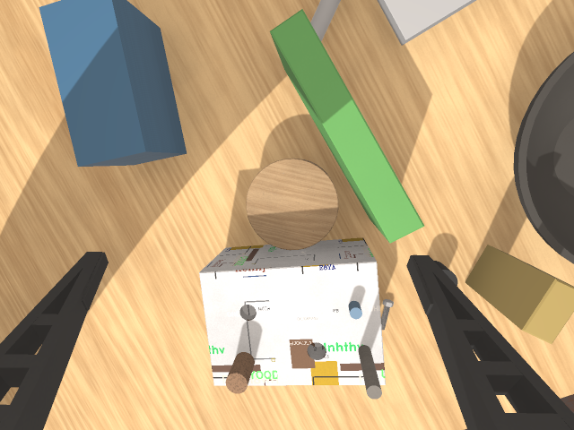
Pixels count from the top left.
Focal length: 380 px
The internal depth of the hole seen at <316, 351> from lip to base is 1.5 centimeters.
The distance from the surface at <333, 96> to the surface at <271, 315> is 12.2 centimeters.
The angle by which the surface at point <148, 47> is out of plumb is 0°.
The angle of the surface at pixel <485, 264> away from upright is 0°.
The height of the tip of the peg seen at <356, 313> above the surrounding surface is 1.0 centimeters.
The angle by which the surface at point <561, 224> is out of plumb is 46°.
